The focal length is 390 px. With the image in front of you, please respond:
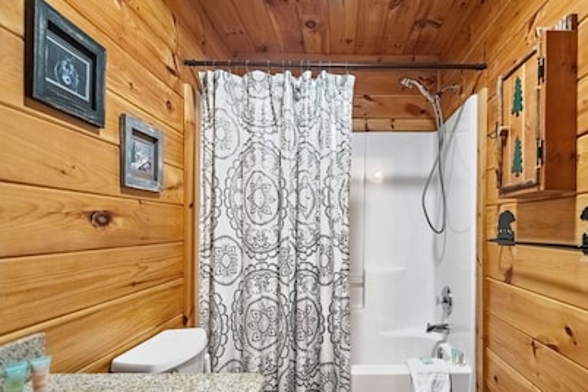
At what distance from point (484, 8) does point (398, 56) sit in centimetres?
85

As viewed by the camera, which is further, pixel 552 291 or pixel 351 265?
pixel 351 265

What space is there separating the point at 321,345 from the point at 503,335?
0.90 m

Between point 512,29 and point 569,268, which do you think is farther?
point 512,29

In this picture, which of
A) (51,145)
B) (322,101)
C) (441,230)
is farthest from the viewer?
(441,230)

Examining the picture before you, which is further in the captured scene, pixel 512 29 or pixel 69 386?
pixel 512 29

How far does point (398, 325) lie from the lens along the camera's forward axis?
2655 millimetres

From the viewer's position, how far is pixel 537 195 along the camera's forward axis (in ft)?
4.32

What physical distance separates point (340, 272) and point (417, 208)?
3.55 ft

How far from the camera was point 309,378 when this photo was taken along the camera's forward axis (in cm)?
195

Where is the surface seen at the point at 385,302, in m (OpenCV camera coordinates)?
(0.67, 0.77, 2.70)

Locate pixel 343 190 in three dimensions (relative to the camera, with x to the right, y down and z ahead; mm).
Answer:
(269, -18, 2032)

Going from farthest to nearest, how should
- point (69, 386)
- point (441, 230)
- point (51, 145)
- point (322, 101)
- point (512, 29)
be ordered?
point (441, 230)
point (322, 101)
point (512, 29)
point (51, 145)
point (69, 386)

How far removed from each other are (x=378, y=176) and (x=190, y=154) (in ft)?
4.36

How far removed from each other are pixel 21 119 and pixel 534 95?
1477mm

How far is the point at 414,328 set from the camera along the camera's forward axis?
2.63 metres

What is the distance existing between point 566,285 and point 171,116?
179cm

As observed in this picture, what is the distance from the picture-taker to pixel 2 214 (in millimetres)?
996

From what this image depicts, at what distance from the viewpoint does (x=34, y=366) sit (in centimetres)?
93

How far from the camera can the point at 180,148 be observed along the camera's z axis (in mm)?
2094

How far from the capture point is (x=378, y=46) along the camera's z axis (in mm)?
2743

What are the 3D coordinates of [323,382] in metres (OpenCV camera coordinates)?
(0.16, 0.97, 1.93)

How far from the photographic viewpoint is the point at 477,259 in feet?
6.38
